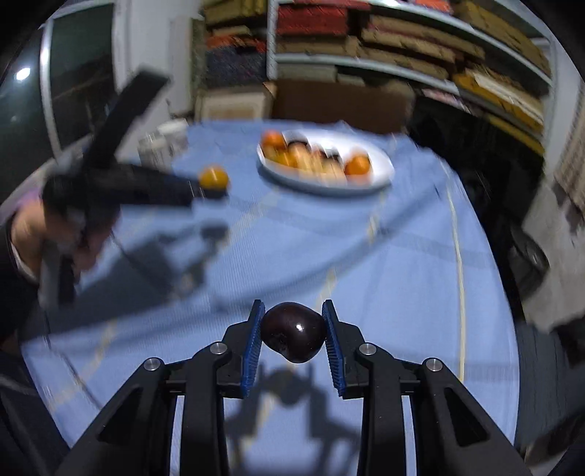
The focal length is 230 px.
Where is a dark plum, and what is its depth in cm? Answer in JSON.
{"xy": [294, 331], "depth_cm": 9.6}
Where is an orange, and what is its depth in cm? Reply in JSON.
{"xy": [213, 177], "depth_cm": 21.6}
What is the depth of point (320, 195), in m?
0.344
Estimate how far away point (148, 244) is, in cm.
25.7
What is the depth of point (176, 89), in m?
1.183
